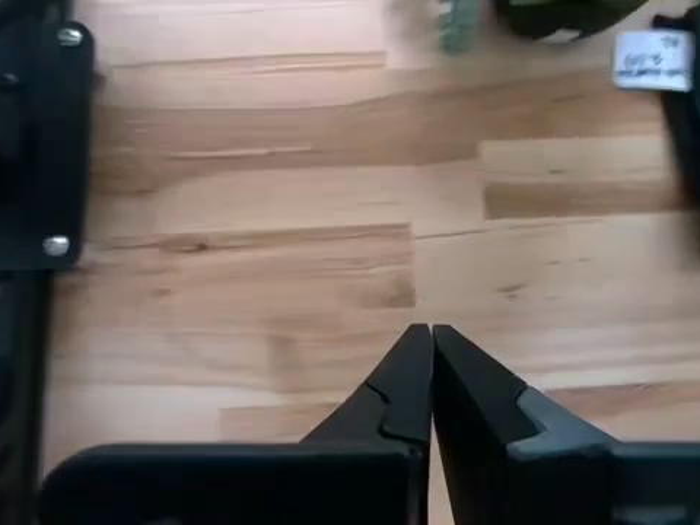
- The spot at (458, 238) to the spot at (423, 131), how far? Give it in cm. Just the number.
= 6.4
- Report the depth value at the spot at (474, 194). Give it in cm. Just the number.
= 26.1
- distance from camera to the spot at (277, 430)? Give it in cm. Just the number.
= 24.9
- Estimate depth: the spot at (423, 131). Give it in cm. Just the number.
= 26.7
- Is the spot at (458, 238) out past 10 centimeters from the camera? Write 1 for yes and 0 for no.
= 1
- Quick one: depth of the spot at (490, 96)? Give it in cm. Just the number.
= 26.1
